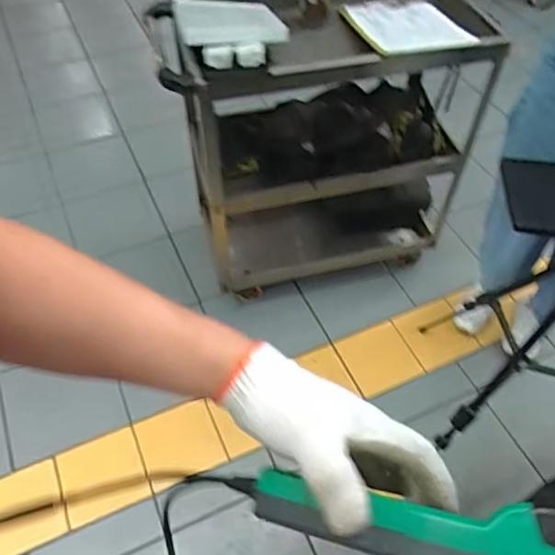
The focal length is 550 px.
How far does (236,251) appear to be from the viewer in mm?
1942

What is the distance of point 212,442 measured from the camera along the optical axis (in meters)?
1.48

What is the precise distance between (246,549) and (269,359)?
3.613 ft

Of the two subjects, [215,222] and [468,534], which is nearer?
[468,534]

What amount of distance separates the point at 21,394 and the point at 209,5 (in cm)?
118.0

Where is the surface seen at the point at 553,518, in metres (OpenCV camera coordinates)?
(0.136, 0.119, 0.266)

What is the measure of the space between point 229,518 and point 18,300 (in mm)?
1135

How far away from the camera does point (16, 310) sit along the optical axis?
348mm

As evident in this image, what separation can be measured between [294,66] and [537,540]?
1.01 m

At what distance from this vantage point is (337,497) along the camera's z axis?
301 mm

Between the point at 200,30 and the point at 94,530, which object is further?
the point at 94,530

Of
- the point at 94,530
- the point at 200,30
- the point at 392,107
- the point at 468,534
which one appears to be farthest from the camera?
the point at 392,107

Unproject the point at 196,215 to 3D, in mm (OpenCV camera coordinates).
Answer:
(-275, -210, 1865)

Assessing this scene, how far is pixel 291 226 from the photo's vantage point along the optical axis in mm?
1813

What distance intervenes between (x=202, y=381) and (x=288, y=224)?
1451mm

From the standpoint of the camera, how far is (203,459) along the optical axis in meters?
1.48

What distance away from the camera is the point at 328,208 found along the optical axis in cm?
173.3

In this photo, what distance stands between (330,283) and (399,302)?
246mm

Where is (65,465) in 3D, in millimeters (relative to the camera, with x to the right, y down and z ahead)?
(-554, 492, 1440)

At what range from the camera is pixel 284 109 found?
4.856 feet

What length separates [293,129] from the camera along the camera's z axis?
1469 mm

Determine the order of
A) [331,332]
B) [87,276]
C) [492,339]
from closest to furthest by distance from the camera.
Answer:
[87,276] < [492,339] < [331,332]

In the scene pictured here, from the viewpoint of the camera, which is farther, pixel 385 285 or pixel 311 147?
pixel 385 285
